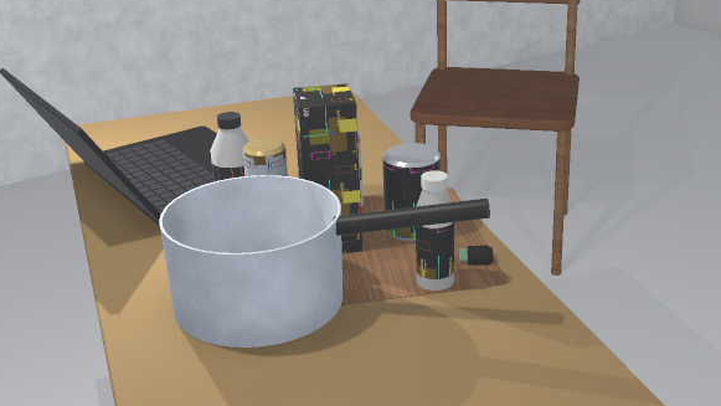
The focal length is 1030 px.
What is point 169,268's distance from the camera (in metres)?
1.136

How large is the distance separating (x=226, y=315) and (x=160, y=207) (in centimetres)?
35.7

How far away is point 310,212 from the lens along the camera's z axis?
1.241 m

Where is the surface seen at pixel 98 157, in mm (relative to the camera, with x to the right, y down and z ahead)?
(-322, -57, 1289)

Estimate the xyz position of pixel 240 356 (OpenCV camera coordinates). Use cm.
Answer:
(-12.7, 16.3, 110.6)

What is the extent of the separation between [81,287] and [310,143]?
1.827 metres

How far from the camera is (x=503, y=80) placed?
9.662ft

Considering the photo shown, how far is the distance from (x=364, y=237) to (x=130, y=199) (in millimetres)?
343

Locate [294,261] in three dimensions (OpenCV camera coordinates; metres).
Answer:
(-0.069, 0.061, 1.089)

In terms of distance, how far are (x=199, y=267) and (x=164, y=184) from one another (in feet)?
1.397

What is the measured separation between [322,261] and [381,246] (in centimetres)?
21.0

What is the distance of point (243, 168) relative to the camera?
4.401 feet

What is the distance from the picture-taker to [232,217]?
1.260m

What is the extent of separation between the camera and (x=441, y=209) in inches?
43.33

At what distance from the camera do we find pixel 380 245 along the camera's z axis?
1.319 metres

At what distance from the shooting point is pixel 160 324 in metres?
1.172

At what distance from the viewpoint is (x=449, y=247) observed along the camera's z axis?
1193mm
